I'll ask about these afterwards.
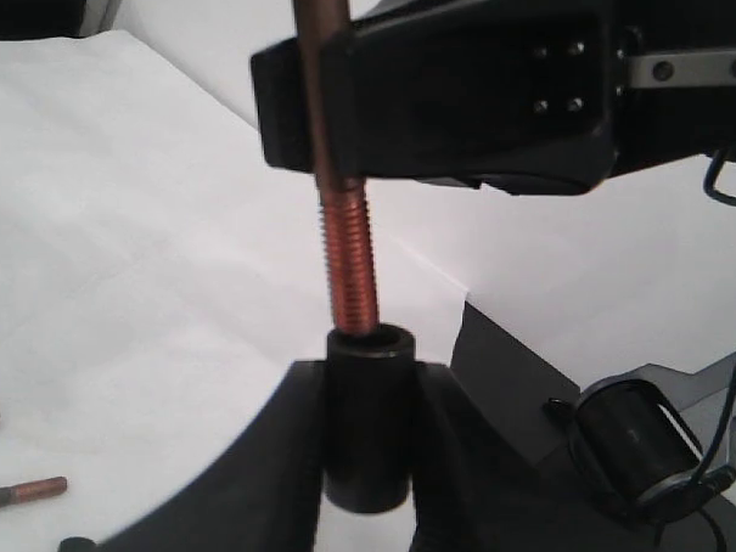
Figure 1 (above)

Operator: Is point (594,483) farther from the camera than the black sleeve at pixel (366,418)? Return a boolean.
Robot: true
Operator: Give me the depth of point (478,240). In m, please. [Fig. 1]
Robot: 0.730 m
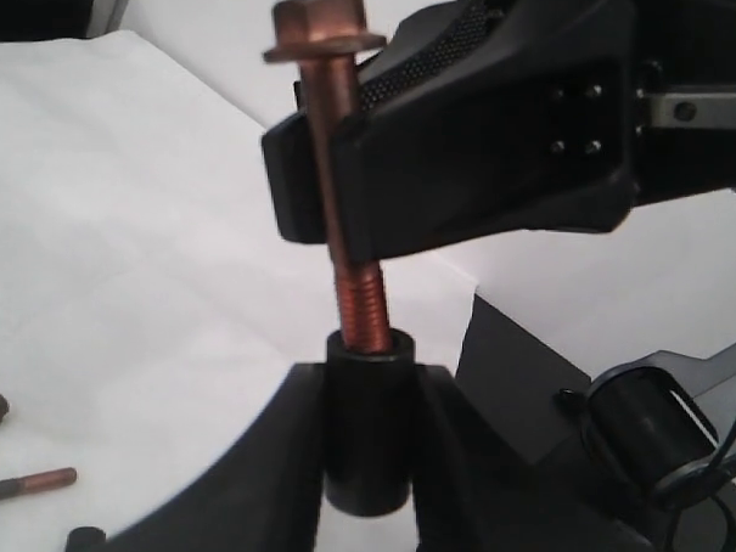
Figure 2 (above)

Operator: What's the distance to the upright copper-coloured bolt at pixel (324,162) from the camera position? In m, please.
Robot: 0.098 m
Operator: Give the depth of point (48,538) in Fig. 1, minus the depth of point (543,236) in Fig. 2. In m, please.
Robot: -0.393 m
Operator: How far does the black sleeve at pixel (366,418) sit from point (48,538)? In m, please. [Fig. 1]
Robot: 0.277 m
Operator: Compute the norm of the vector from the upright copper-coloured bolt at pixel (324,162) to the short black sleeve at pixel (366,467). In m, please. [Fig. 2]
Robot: 0.053 m
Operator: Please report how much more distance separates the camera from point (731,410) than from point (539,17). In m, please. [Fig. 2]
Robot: 0.283 m
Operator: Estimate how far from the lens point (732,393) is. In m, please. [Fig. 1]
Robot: 0.385 m
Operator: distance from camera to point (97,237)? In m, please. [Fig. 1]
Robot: 0.474 m
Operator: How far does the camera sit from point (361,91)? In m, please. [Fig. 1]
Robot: 0.104 m
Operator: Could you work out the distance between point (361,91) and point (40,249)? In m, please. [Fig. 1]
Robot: 0.404 m
